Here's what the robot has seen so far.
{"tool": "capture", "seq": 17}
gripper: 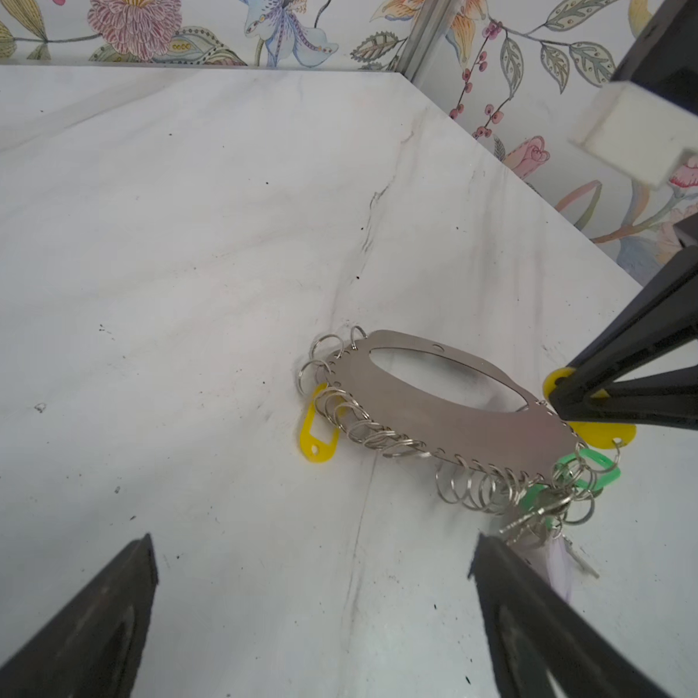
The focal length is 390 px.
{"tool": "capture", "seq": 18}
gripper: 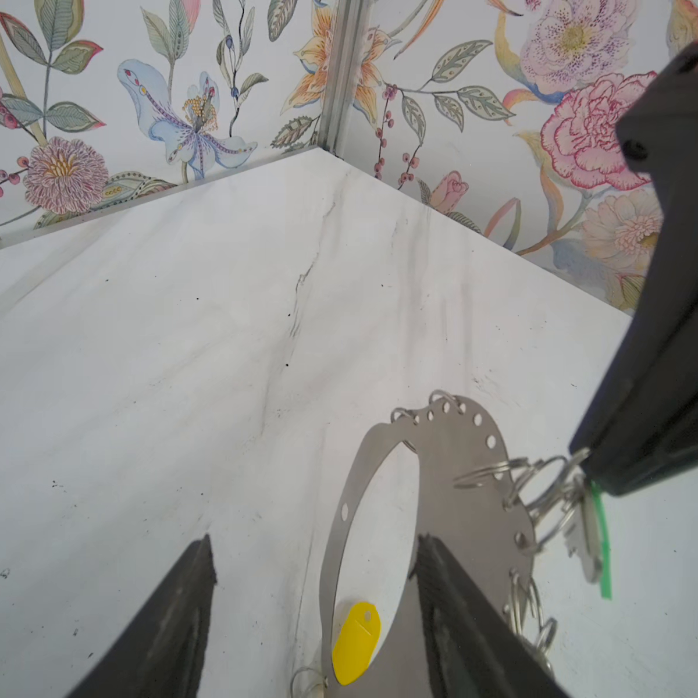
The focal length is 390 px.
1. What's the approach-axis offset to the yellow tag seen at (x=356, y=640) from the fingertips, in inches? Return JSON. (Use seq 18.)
{"estimate_in": 2.5}
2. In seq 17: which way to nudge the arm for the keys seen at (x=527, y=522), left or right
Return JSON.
{"estimate": "right"}
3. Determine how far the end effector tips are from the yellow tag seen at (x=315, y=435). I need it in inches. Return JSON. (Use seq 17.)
{"estimate_in": 5.2}
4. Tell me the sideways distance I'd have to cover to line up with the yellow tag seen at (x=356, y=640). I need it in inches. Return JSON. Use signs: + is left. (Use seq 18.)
{"left_in": -1.0}
